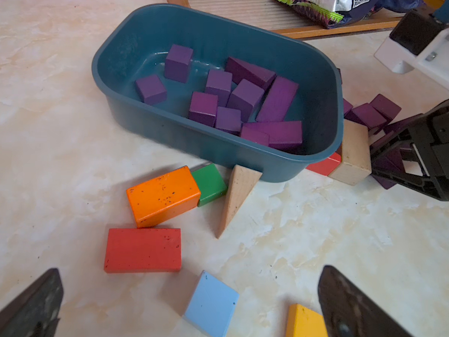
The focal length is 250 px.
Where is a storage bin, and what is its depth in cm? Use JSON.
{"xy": [104, 70], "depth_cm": 25.8}
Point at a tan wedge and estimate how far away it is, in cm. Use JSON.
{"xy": [237, 196], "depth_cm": 22.0}
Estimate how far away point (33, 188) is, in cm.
23.7
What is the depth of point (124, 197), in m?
0.24
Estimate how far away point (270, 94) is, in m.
0.30
